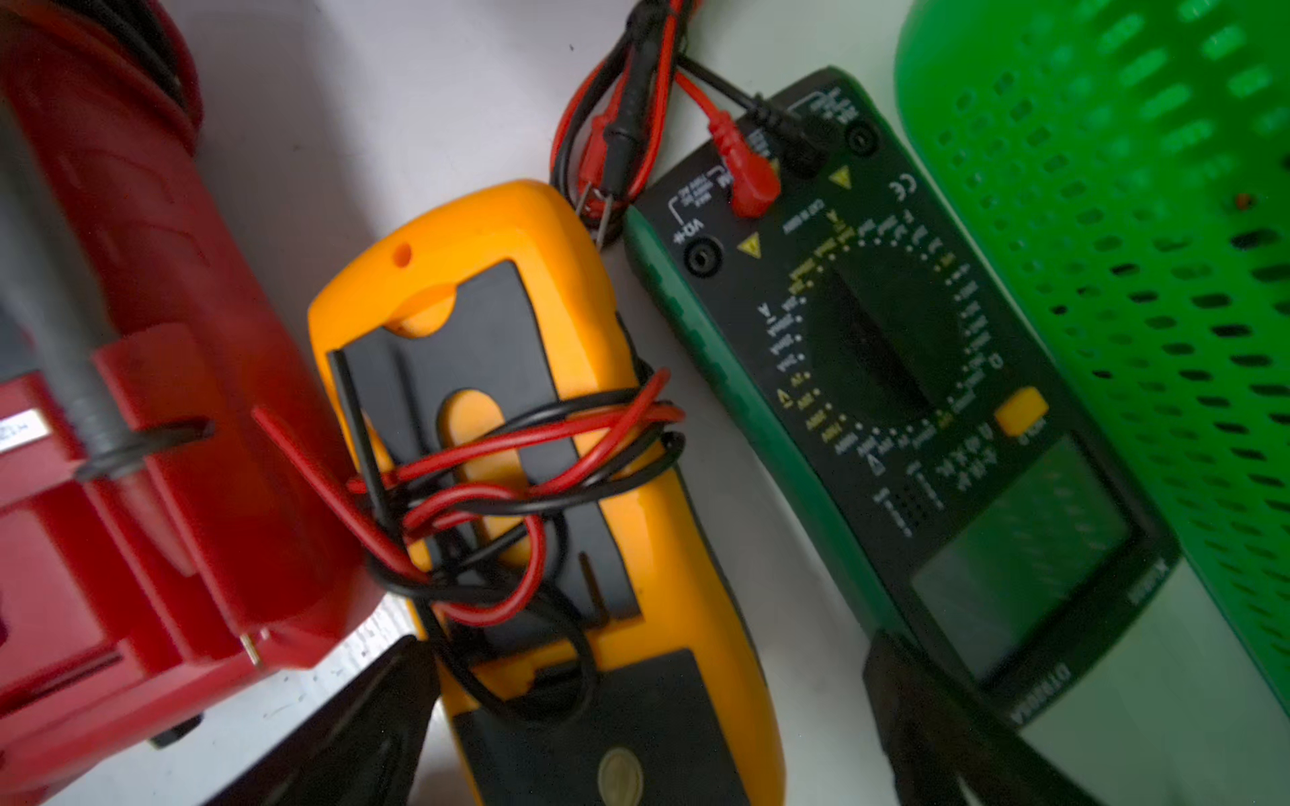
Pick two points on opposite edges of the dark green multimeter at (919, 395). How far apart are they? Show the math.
Physical size ≈ 7.7 cm
Opposite edges: (783, 490), (1025, 323)
Apparent size = √((1025 - 783)² + (490 - 323)²) = 294 px
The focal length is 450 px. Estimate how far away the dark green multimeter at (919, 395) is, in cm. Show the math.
Distance = focal length × physical size / apparent size = 450 × 7.7 / 294 = 11.8 cm
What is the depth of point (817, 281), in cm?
11.6
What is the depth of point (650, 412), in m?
0.085
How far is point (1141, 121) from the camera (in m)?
0.091
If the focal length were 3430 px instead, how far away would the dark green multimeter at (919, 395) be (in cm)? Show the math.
Distance = focal length × physical size / apparent size = 3430 × 7.7 / 294 = 89.8 cm
